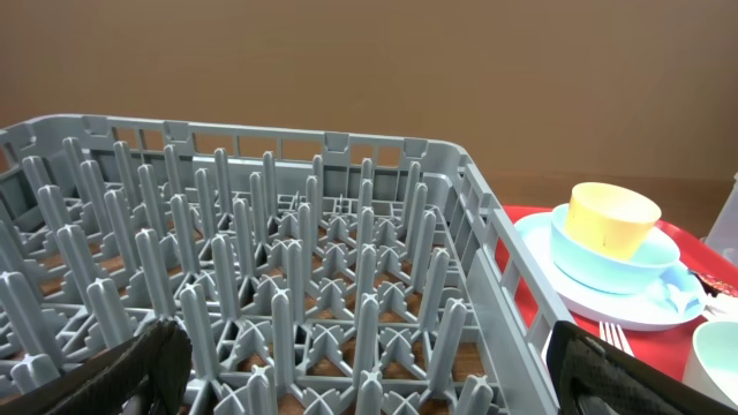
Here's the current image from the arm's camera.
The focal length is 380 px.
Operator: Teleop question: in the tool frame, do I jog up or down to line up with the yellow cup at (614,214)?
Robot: down
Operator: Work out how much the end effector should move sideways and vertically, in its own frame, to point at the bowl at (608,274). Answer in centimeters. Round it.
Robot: right: 21 cm, down: 13 cm
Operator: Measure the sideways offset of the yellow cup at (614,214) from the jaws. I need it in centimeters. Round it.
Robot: right: 21 cm
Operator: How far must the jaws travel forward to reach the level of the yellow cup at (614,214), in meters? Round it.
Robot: 0.21 m
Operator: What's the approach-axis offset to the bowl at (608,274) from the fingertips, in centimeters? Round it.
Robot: 20 cm
